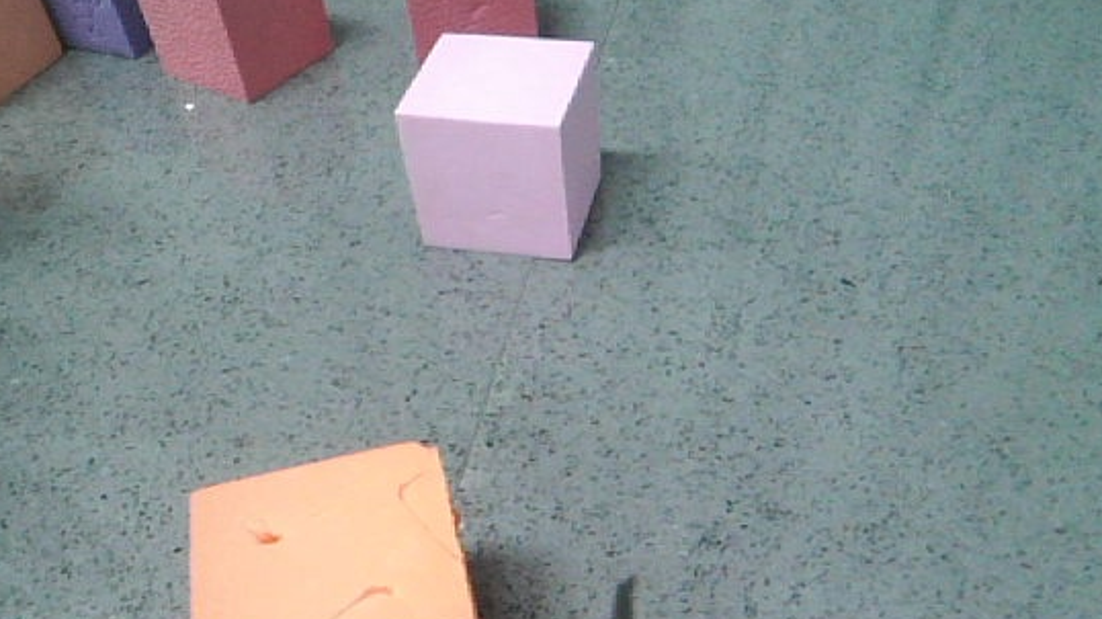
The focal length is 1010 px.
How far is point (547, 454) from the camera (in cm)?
33.9
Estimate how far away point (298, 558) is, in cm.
24.2
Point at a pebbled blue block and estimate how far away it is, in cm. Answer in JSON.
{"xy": [85, 31], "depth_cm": 52.5}
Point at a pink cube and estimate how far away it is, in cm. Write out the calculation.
Pixel: (236, 44)
Edge pixels: (156, 46), (332, 46)
Size in the image = 332 - 156 = 176 px
Real size: about 8.4 cm
Distance = focal length * real size / size in the image = 1010 * 8.4 / 176 = 48.2 cm
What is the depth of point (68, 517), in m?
0.332
